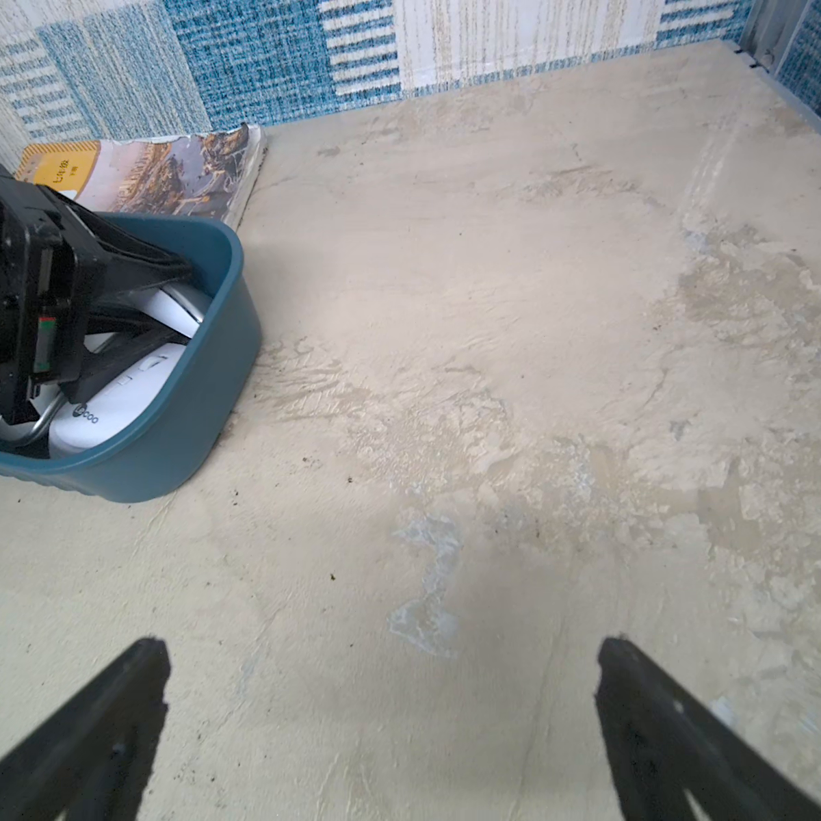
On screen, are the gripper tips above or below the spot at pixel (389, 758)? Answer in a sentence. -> The gripper tips appear above the spot at pixel (389, 758) in the picture.
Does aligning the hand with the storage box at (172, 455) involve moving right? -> No.
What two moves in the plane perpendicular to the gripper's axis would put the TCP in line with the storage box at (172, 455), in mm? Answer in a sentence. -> To line the gripper up with the storage box at (172, 455) in its own frame, it should move 111 mm to the left and 41 mm down.
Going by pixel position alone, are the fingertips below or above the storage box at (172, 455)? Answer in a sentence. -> In the picture, the fingertips are below the storage box at (172, 455).
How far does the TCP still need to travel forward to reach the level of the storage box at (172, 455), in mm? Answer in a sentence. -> Only counting the approach direction, the storage box at (172, 455) is forward of the fingertip plane by 142 mm.
